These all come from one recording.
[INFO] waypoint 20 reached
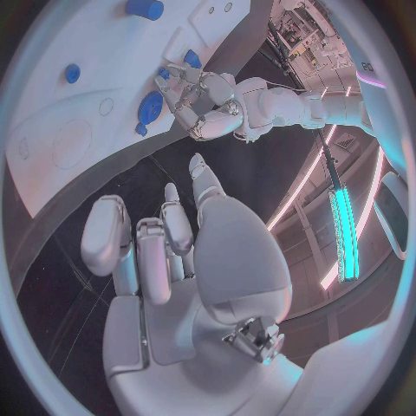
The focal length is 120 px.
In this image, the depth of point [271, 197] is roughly 110.7 cm.
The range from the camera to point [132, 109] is 15.6 cm.
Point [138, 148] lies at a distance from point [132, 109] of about 12.3 cm.
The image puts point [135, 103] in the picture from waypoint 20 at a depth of 15.4 cm.
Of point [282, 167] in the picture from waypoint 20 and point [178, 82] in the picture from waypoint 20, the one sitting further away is point [282, 167] in the picture from waypoint 20.
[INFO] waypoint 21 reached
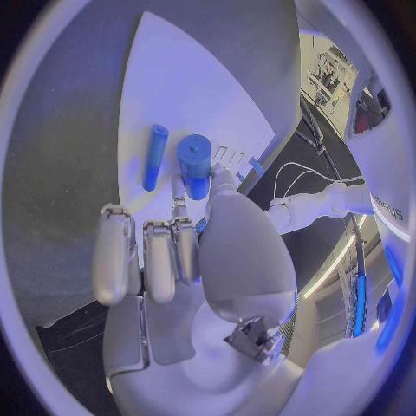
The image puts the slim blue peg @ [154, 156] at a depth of 8.4 cm.
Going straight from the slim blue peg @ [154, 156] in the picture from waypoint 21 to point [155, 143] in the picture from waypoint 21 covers 0.9 cm.
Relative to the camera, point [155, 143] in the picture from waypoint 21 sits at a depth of 7.8 cm.
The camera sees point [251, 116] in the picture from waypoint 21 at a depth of 16.0 cm.
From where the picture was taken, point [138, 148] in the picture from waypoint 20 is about 27.0 cm away.
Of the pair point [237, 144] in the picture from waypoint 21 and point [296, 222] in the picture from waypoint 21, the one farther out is point [296, 222] in the picture from waypoint 21.
